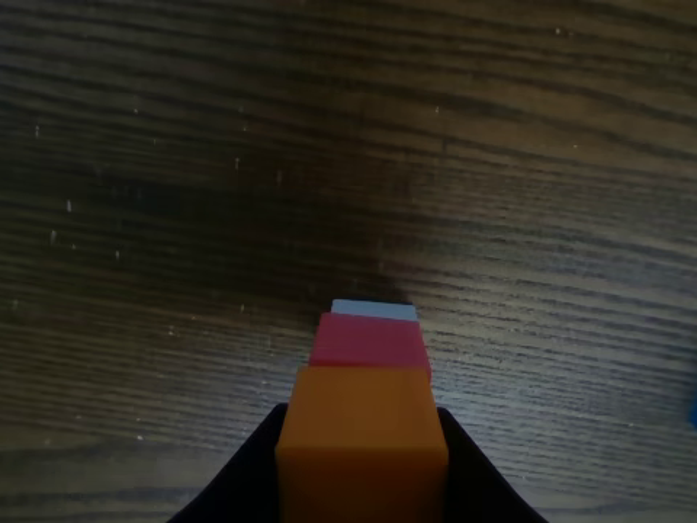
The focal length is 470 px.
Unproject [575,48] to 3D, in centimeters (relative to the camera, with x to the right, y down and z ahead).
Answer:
(6.3, -5.9, 13.0)

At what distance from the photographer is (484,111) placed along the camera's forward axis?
0.13m

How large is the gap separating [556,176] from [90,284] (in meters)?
0.15

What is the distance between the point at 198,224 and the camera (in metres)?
0.14

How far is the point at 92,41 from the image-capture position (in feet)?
0.44

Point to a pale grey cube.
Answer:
(376,308)

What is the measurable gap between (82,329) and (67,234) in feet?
0.10

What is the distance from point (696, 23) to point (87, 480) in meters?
0.24

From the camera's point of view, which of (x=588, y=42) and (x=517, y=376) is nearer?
(x=588, y=42)

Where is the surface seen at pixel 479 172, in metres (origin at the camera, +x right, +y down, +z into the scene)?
(0.039, -0.026, 0.138)

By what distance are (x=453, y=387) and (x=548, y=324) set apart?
0.04 metres

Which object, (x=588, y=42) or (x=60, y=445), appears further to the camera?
(x=60, y=445)

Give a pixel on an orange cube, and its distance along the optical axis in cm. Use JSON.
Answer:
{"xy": [363, 438], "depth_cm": 7.1}

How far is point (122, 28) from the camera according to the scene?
0.13m

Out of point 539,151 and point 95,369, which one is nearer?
point 539,151

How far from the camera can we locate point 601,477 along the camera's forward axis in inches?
6.32

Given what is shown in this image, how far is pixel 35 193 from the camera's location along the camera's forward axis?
14.4 cm

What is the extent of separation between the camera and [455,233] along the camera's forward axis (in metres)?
0.14

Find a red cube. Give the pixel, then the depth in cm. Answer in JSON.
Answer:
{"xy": [366, 342], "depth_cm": 10.6}

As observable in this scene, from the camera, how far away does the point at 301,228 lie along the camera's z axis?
14.4cm
